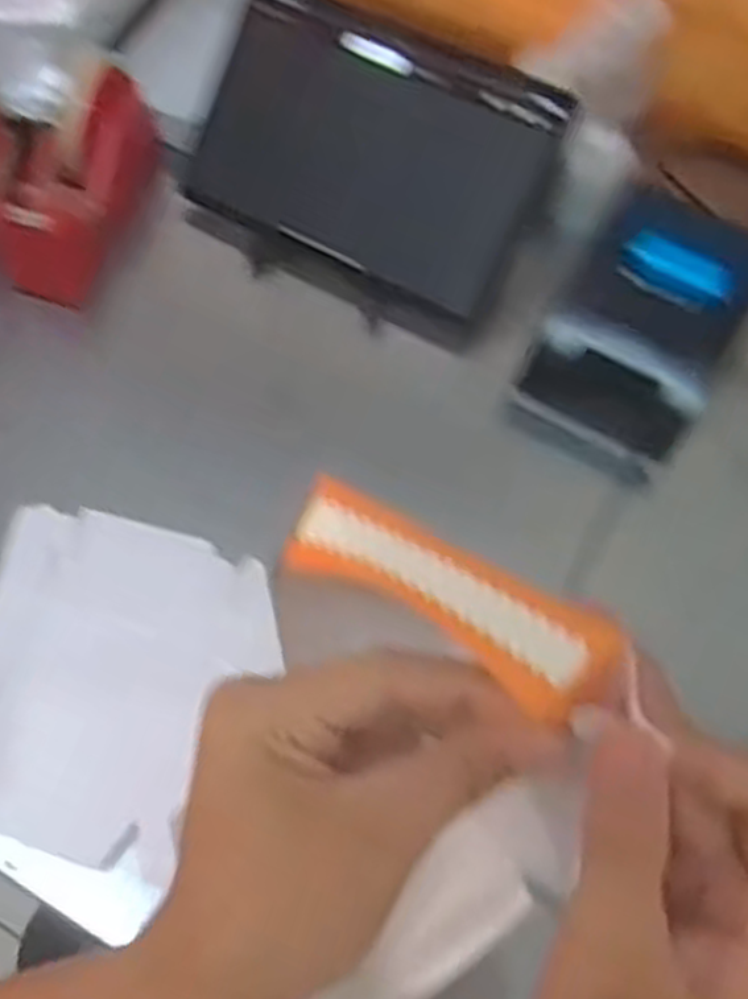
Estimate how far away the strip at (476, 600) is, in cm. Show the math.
Edge pixels: (294, 524), (613, 688)
Physical size ≈ 10.6 cm
Apparent size = √((613 - 294)² + (688 - 524)²) = 359 px
Focal length ≈ 1040 px
Distance = focal length × physical size / apparent size = 1040 × 10.6 / 359 = 30.7 cm
